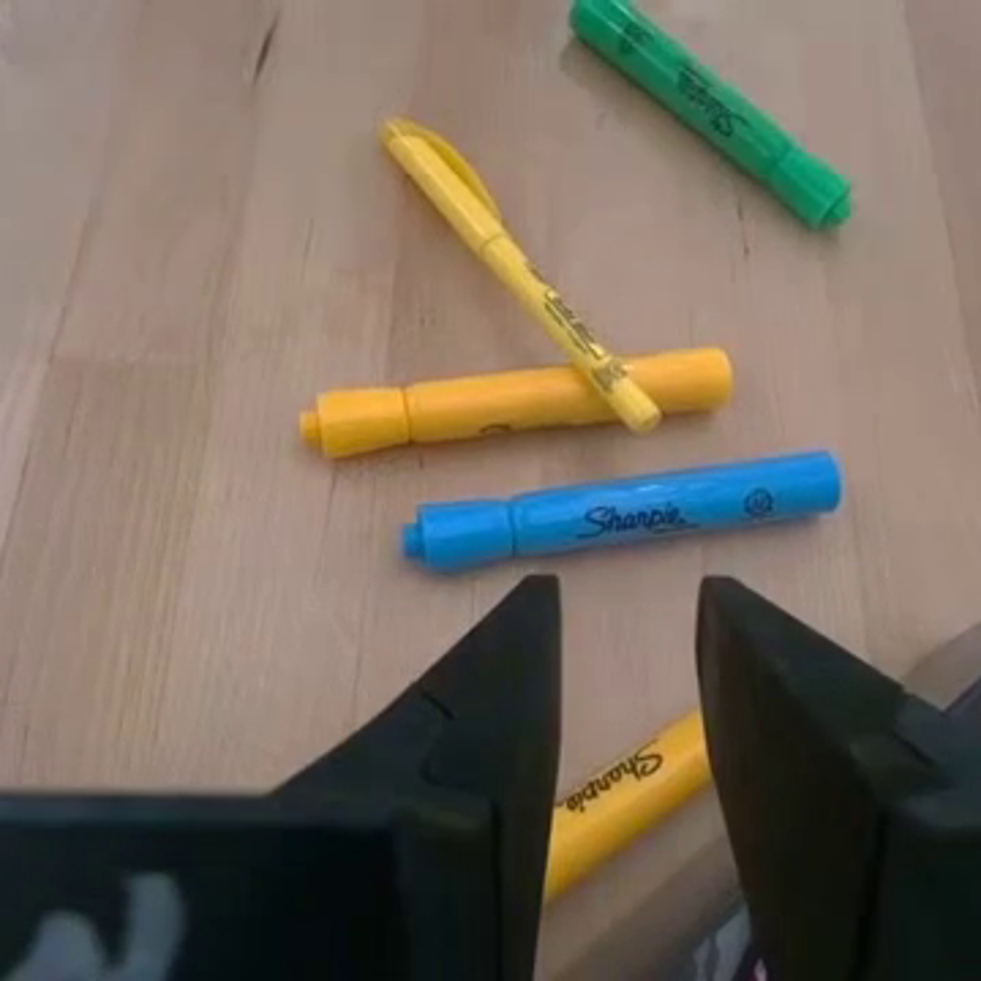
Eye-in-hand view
### Side offset from my fingertips to the blue marker located at (737,494)?
right 4.2cm

### Fingertips to the yellow marker located at (445,175), what's the distance?
about 19.1cm

### How much further along its pointing direction must the tool tip go to reach the level of the blue marker located at (737,494)?
about 12.5cm

### sideways offset the teal marker located at (698,85) vs gripper
right 4.2cm

### How far forward along the gripper's pointing direction does the teal marker located at (698,85) sit relative to the gripper's fingertips?
about 22.6cm

### Please tell me how far I should go up or down in the gripper's own frame to center on the teal marker located at (698,85).
up 8.0cm

